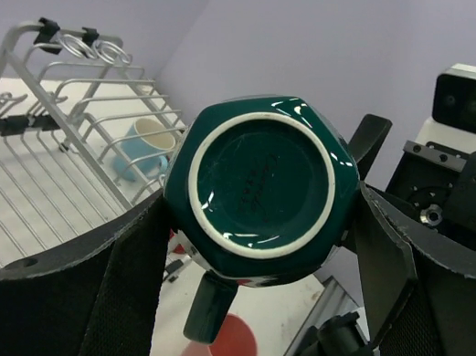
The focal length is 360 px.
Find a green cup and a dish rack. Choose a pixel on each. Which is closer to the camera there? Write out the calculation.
Green cup: pixel (262, 188), depth ≈ 12.3 cm
Dish rack: pixel (58, 149), depth ≈ 61.1 cm
Comparison: 12.3 < 61.1
Closer to the camera: green cup
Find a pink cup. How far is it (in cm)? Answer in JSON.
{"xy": [234, 350], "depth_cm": 48.5}
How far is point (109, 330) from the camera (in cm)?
8.6
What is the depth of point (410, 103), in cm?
79.0
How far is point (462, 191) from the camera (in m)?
0.234
